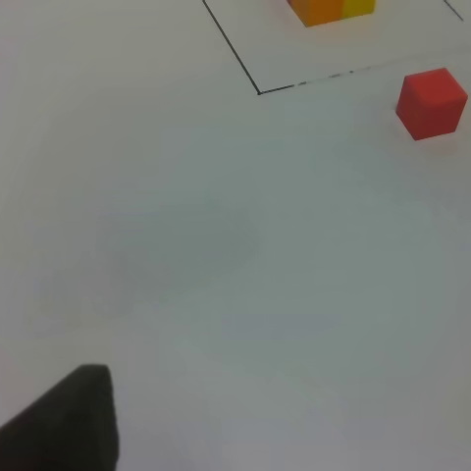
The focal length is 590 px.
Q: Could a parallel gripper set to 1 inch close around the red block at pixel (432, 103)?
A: No
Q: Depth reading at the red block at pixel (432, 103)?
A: 18.8 inches
